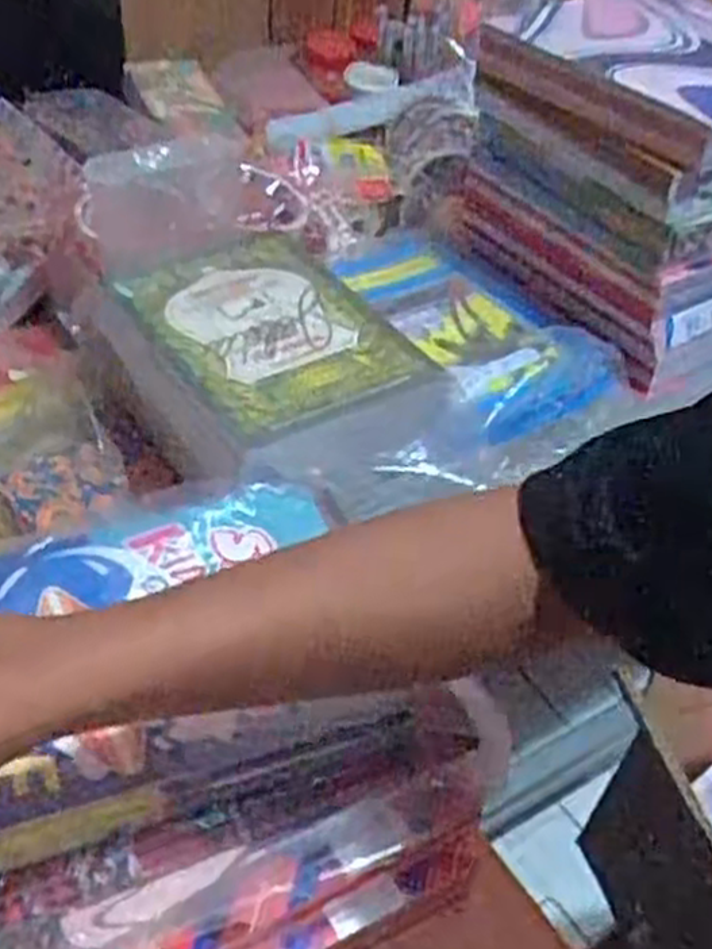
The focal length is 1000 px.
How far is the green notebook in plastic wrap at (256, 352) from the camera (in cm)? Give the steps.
Opposite edges: (113, 286), (438, 375)
True span ≈ 22.6 cm
Apparent span = √((438 − 113)² + (375 − 286)²) = 337 px
Depth = focal length × true span ÷ apparent span = 1000 × 22.6 ÷ 337 = 67.1 cm
